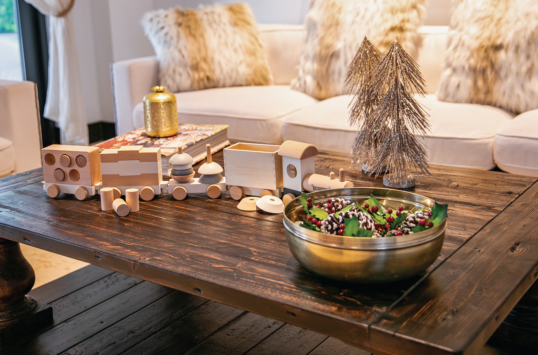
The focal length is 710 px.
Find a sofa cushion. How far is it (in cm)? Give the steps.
Position in the image: (442, 143)
Edge pixels: (284, 124), (494, 135)
Apparent span = √((494 - 284)² + (135 - 124)²) = 210 px
True span ≈ 65.4 cm
Depth = focal length · true span / apparent span = 710 · 65.4 / 210 = 221.1 cm
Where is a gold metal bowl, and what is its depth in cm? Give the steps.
Position in the image: (363, 249)
Edge pixels: (286, 237), (441, 244)
Apparent span = √((441 - 286)² + (244 - 237)²) = 155 px
True span ≈ 24.7 cm
Depth = focal length · true span / apparent span = 710 · 24.7 / 155 = 113.1 cm
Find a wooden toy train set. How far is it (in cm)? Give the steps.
Position in the image: (149, 181)
Edge pixels: (43, 173), (351, 184)
Apparent span = √((351 - 43)² + (184 - 173)²) = 308 px
True span ≈ 67.0 cm
Depth = focal length · true span / apparent span = 710 · 67.0 / 308 = 154.4 cm
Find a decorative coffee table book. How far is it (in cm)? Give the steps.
Position in the image: (175, 141)
Edge pixels: (96, 146), (229, 141)
Apparent span = √((229 - 96)² + (146 - 141)²) = 133 px
True span ≈ 34.2 cm
Depth = focal length · true span / apparent span = 710 · 34.2 / 133 = 182.6 cm
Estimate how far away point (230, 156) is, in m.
1.542
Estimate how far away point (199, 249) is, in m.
1.296
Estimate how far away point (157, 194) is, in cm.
157.8
